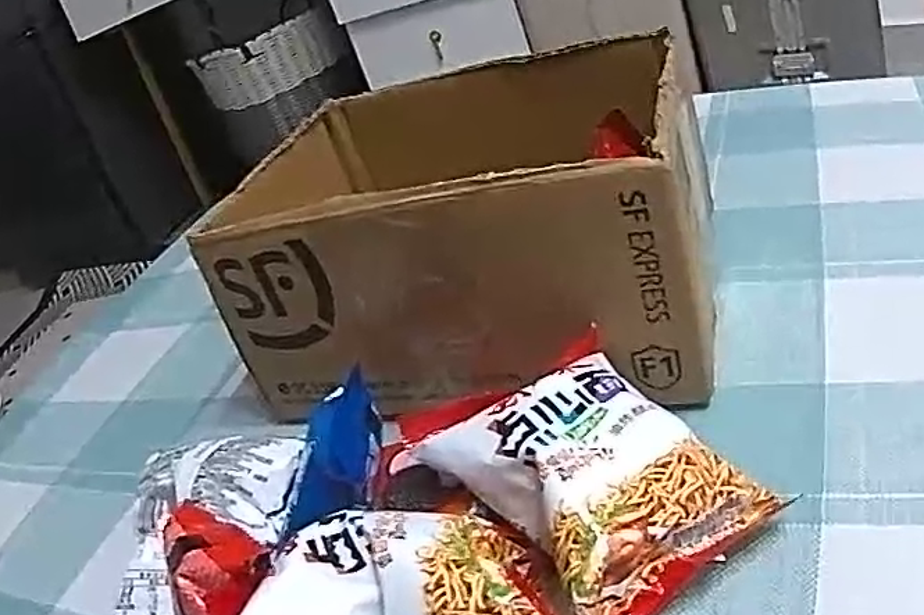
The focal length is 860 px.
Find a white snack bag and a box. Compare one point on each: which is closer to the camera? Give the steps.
White snack bag: at (423, 610), depth ≈ 23.3 cm
Box: at (438, 233), depth ≈ 33.0 cm
Depths: 23.3 < 33.0
Closer: white snack bag
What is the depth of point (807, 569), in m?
0.27
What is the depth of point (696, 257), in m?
0.32
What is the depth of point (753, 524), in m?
0.27
